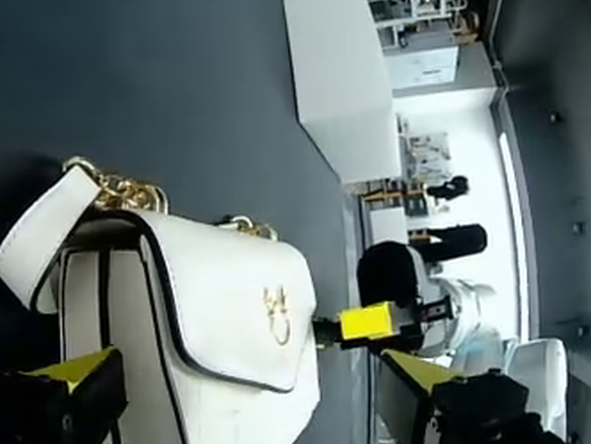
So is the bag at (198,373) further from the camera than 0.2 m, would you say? No.
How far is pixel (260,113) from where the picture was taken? 0.405 m.
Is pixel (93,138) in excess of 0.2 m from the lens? No.
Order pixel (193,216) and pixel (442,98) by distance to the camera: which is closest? Pixel (193,216).
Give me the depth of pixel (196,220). 0.252 m.
